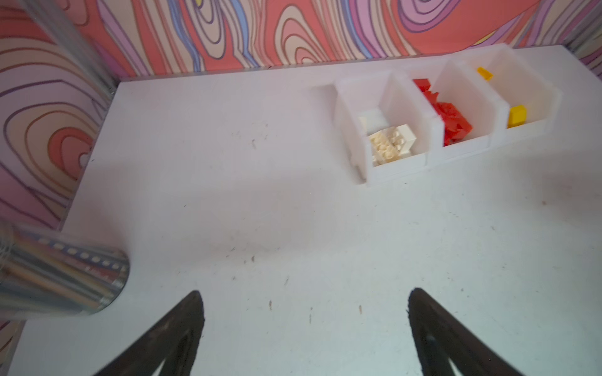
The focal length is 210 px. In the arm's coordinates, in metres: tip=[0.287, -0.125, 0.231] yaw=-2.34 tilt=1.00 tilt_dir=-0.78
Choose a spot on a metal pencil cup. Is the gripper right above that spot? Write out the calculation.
Metal pencil cup: pixel (61, 279)
Going straight down, the gripper lands at: (297, 314)
Offset right in the image ≈ -0.259 m
Offset up in the image ≈ 0.032 m
Image right, in the arm's axes = (cos(yaw), sin(yaw)) = (cos(-2.34), sin(-2.34)) = (-0.696, -0.718)
Image up, in the arm's axes = (-sin(yaw), cos(yaw)) = (0.718, -0.696)
Move = offset right · image right + offset up · image up = -0.259 · (-0.696, -0.718) + 0.032 · (0.718, -0.696) = (0.203, 0.164) m
Goal = tip + move = (0.287, -0.125) + (0.203, 0.164) = (0.490, 0.039) m
Length of the move = √(0.203² + 0.164²) = 0.261 m
Lined up (within 0.02 m)? 0.261 ≥ 0.02, so no
